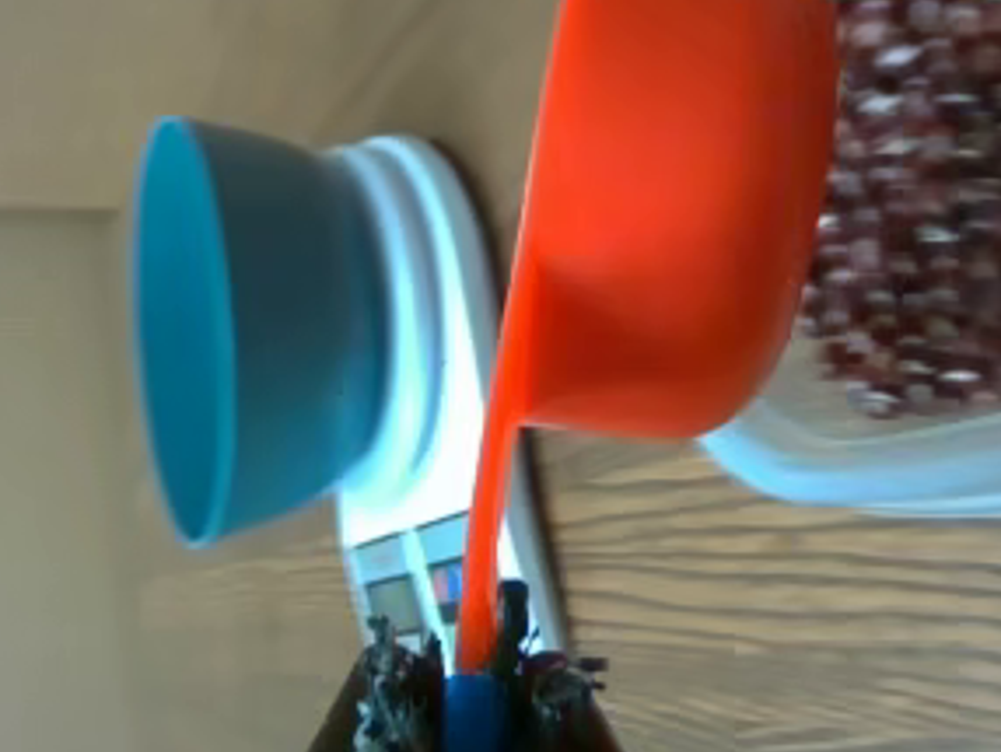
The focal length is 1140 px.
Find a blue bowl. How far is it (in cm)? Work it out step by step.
Position in the image: (257, 285)
Endpoints: (259, 138), (259, 522)
Apparent span = 522 - 138 = 384 px
Real span ≈ 13.8 cm
Distance = focal length × real span / apparent span = 1140 × 13.8 / 384 = 41.0 cm
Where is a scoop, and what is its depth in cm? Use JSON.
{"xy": [677, 169], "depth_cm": 11.3}
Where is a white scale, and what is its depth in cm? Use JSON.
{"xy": [407, 487], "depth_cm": 44.3}
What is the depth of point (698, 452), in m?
0.322
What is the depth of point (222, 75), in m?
0.766
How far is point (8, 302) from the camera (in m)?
1.149
